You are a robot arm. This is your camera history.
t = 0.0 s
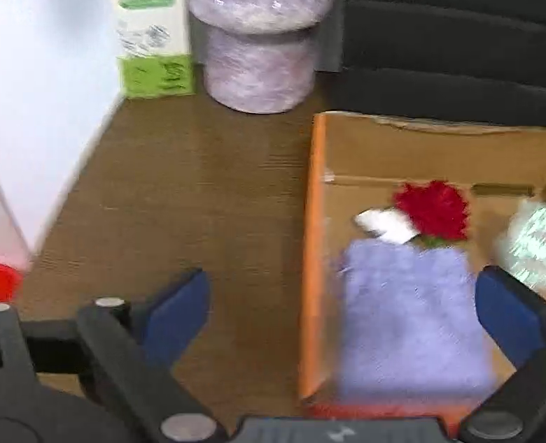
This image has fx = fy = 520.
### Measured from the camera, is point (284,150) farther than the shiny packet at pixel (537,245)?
yes

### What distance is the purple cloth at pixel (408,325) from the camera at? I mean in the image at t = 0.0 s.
around 0.324 m

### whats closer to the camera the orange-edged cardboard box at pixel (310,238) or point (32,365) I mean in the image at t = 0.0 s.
point (32,365)

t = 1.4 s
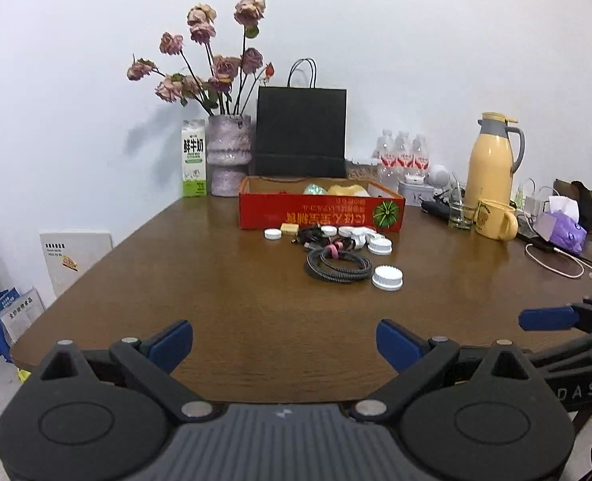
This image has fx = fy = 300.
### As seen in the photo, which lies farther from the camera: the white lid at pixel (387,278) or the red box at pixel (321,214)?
the red box

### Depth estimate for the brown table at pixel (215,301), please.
around 0.329 m

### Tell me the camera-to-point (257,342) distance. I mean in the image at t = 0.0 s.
around 0.338 m

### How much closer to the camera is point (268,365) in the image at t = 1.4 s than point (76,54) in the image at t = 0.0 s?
0.384 m

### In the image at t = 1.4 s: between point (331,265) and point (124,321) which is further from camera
point (331,265)

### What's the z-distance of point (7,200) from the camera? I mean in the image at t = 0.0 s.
around 0.874 m

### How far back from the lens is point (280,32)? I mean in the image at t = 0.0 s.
around 0.442 m

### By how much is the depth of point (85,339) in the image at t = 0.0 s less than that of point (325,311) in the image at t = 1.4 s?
0.228 m

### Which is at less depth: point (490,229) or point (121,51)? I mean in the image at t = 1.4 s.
point (490,229)

